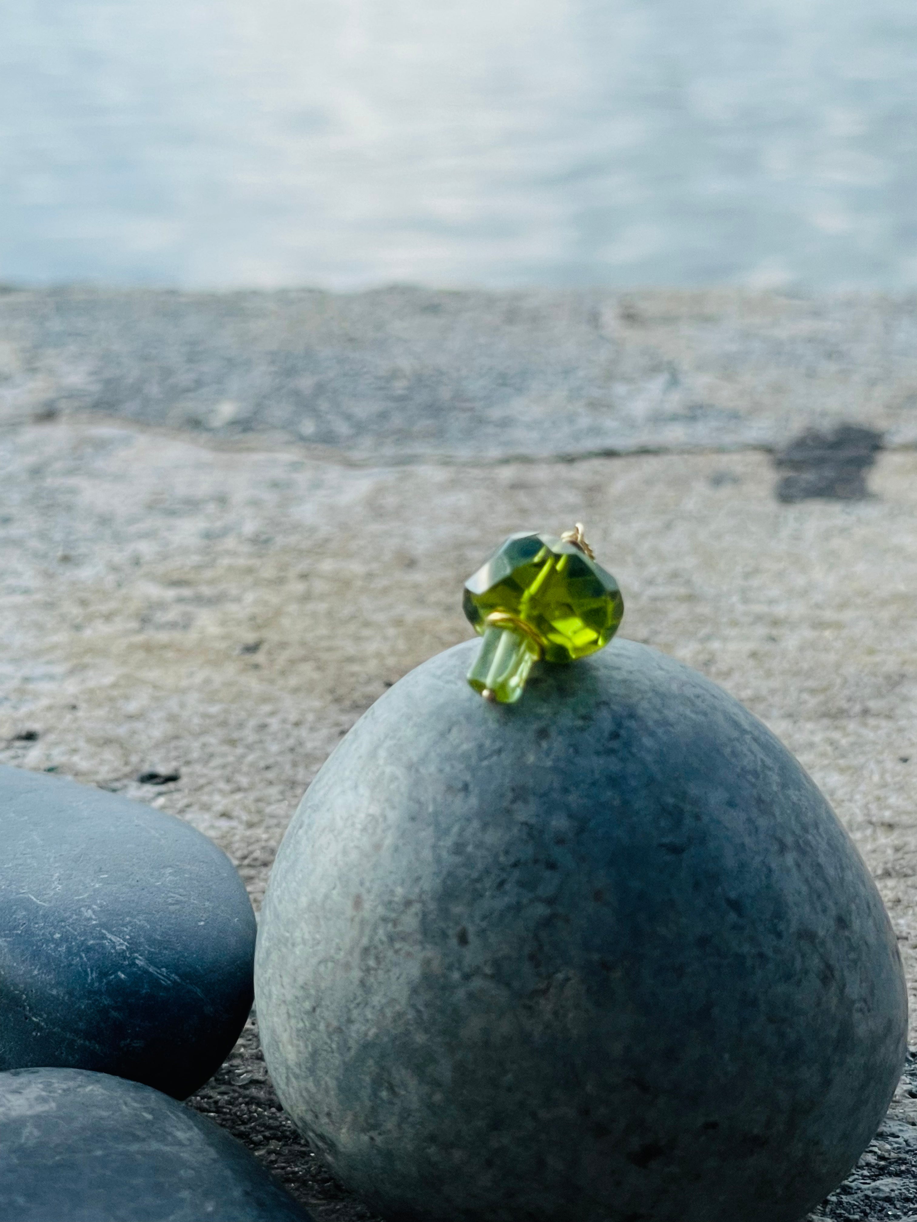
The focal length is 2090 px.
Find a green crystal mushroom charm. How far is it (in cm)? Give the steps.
Position in the image: (538, 609)
Edges: (470, 683), (591, 548)
Size in the image = sqrt((591 - 470)^2 + (683 - 548)^2) = 181 px
Real size: about 1.4 cm
Distance = focal length * real size / size in the image = 2090 * 1.4 / 181 = 16.2 cm
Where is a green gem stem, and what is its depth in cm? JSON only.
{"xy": [503, 665], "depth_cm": 16.3}
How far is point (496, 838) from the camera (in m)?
0.160
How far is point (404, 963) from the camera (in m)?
0.160
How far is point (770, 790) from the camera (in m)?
0.166
